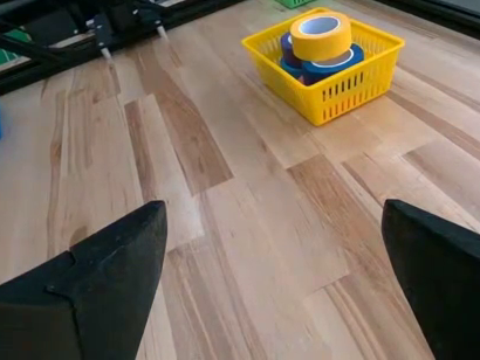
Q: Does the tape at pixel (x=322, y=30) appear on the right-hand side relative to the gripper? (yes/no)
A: Yes.
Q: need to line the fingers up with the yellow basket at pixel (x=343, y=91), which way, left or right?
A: Right.
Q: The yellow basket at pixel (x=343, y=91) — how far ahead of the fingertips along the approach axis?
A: 26.0 cm.
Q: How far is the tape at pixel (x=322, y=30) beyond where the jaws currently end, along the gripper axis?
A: 31.2 cm.
